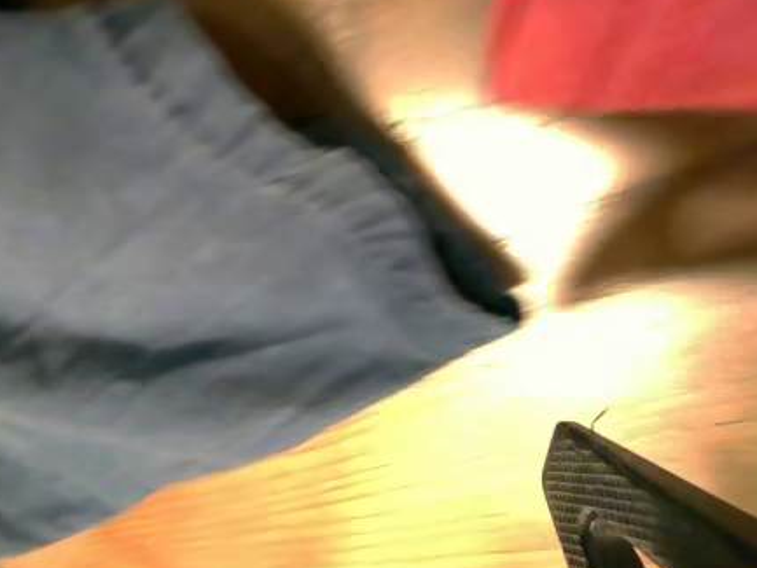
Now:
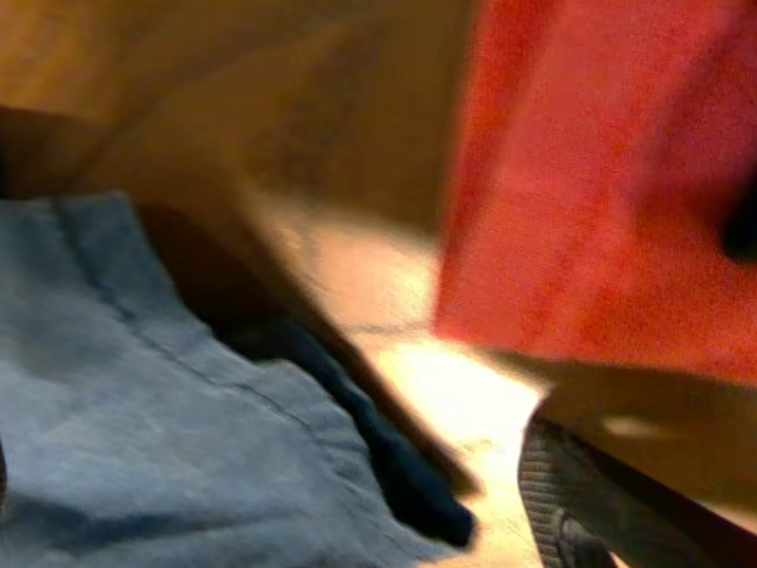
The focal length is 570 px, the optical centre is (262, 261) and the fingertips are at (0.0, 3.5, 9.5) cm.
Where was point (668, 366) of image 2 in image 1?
[742, 105]
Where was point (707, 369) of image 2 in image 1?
out of view
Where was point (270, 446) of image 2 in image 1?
[320, 252]
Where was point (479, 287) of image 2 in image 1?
[546, 30]
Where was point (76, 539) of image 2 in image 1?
[139, 368]
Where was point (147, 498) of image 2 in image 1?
[204, 325]
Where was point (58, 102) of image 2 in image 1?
out of view
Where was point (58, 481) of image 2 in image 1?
[116, 319]
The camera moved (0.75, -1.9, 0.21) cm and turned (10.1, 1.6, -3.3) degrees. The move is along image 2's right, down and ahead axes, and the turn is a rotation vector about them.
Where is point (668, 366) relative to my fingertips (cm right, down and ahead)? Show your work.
In image 1: (742, 105)
Lens distortion: small
Without the rotation = (742, 105) rotated by (-10.1, -1.6, 3.3) degrees = (708, 237)
Parallax in y = 237 - 366 = -129 px
Pixels from centre = 237 - 261 = -24 px
Depth = (focal length · move down - pixels from centre · move ahead) / parallax = (570 · (-1.9) - (-24) · 0.21) / (-129) = (-1083 - (-5.04)) / (-129) = -1077.96 / (-129) = 8.4 cm
Right of the camera = (x - centre x) · depth / focal length = (668 - 262) · 8.4 / 570 = 6.0 cm
Down from the camera = (y - centre y) · depth / focal length = (366 - 261) · 8.4 / 570 = 1.5 cm
Offset = (right, down, depth) - fingertips = (6.0, 1.5, 8.4) - (0.0, 3.5, 9.5) = (6.0, -2.0, -1.1) cm
Is that point where the fingertips would close? no
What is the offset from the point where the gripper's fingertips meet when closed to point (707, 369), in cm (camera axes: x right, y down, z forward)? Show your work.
In image 1: out of view, so can't triangulate
Estimated depth ≈ 7.5 cm
Right of the camera = (x - centre x) · depth / focal length = (707 - 262) · 7.5 / 570 = 5.9 cm
Down from the camera = (y - centre y) · depth / focal length = (369 - 261) · 7.5 / 570 = 1.4 cm
Offset = (right, down, depth) - fingertips = (5.9, 1.4, 7.5) - (0.0, 3.5, 9.5) = (5.9, -2.1, -2.0) cm
Is that point where the fingertips would close? no
